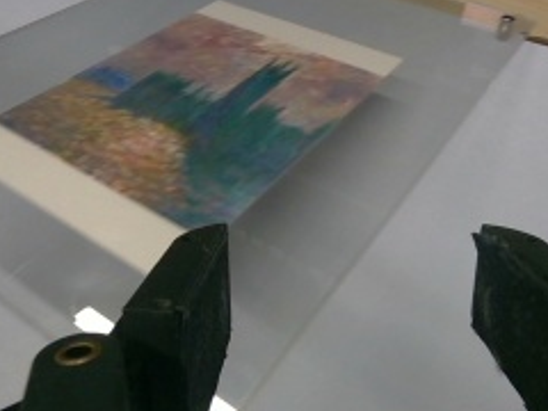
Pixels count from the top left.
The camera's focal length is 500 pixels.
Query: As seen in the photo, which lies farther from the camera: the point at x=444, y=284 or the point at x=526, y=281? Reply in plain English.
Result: The point at x=444, y=284 is farther.
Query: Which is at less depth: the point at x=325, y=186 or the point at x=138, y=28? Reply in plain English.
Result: The point at x=325, y=186, by the look of it.
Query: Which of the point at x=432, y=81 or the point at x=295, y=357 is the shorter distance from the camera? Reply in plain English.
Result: The point at x=295, y=357 is the nearer one.
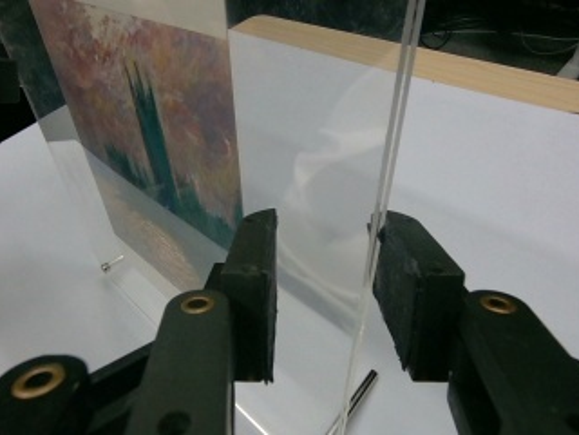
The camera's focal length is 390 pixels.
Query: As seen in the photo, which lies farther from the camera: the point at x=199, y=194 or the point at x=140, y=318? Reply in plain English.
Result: The point at x=140, y=318 is farther.
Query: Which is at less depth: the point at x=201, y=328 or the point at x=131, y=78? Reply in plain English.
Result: The point at x=201, y=328, by the look of it.
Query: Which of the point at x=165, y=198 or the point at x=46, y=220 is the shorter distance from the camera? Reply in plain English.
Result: The point at x=165, y=198 is the nearer one.
